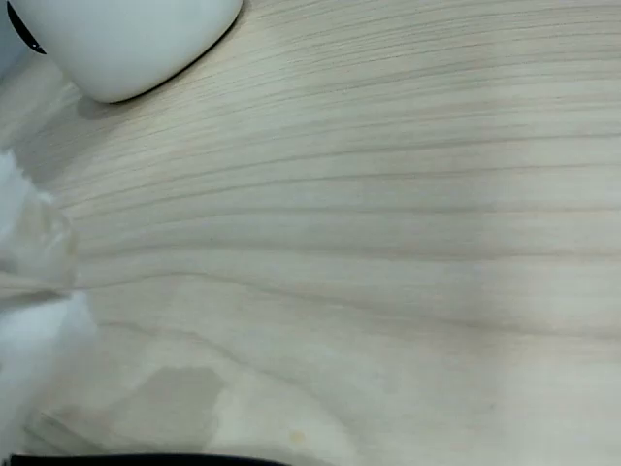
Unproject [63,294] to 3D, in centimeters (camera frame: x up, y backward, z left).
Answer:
(-1.3, -14.2, 7.5)

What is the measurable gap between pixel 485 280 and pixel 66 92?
0.253 metres

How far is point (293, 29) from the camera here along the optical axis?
0.582ft

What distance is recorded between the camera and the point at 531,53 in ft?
0.393

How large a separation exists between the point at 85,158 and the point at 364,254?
13.2 centimetres

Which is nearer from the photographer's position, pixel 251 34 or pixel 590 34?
pixel 590 34

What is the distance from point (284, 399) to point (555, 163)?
0.064 meters

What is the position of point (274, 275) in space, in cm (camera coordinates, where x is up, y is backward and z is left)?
(-0.5, -11.2, 1.2)

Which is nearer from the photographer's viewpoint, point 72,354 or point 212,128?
point 72,354

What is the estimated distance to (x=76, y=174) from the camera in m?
0.185

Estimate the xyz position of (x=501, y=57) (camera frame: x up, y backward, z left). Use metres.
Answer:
(0.044, -0.123, -0.038)

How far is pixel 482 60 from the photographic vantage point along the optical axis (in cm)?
12.6

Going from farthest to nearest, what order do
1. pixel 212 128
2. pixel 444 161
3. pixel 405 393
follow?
pixel 212 128
pixel 444 161
pixel 405 393

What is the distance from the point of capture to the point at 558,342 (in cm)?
7.8

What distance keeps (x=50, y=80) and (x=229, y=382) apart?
28.7cm

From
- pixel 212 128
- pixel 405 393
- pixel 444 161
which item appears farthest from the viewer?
pixel 212 128

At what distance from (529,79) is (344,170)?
46 millimetres

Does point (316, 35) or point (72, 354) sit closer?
point (72, 354)

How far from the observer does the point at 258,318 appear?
0.349 feet

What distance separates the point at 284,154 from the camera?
13.4 centimetres

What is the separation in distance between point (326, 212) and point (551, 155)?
4.6cm

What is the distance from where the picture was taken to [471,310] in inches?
3.49

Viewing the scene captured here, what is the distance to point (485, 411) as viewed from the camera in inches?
3.04
